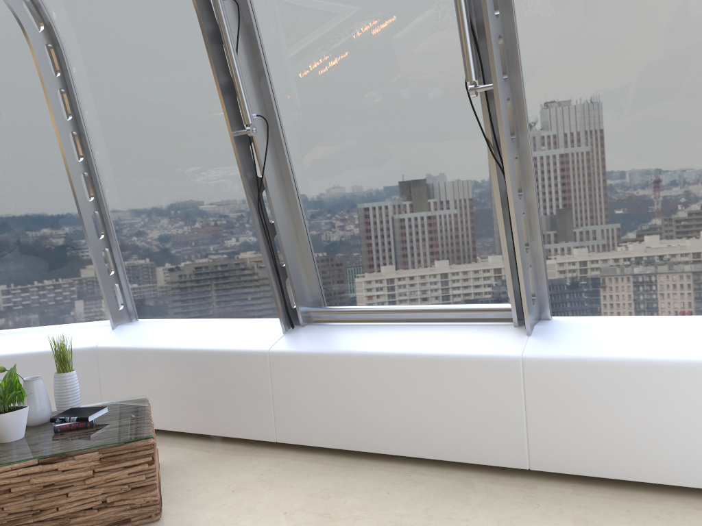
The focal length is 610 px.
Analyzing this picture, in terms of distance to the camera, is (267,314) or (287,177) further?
(267,314)

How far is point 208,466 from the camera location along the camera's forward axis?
142 inches

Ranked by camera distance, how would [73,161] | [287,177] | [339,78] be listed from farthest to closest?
[73,161], [287,177], [339,78]

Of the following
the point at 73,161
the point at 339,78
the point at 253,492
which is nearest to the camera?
the point at 253,492

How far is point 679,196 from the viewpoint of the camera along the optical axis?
294 centimetres

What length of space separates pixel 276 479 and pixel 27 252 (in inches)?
111

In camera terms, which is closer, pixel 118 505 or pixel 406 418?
pixel 118 505

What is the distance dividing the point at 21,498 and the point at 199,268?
205 cm

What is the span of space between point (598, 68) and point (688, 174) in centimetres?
66

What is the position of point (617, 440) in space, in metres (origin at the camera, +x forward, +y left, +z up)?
(2.85, -1.25, -0.83)

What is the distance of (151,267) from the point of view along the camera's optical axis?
4.68 metres

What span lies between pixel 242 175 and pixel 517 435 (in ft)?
6.90

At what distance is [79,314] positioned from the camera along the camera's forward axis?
4941 millimetres

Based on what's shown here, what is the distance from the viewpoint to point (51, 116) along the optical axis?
414 centimetres

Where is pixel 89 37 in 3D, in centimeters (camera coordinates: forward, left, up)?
(410, 176, 152)

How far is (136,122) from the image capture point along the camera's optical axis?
4212mm

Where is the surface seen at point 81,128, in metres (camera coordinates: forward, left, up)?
(4.42, 1.96, 0.98)

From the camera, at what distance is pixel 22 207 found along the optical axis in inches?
182

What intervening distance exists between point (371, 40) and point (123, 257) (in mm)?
2665

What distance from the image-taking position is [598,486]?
2927mm

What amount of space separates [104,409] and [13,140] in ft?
7.71

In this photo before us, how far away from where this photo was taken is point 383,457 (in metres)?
3.52
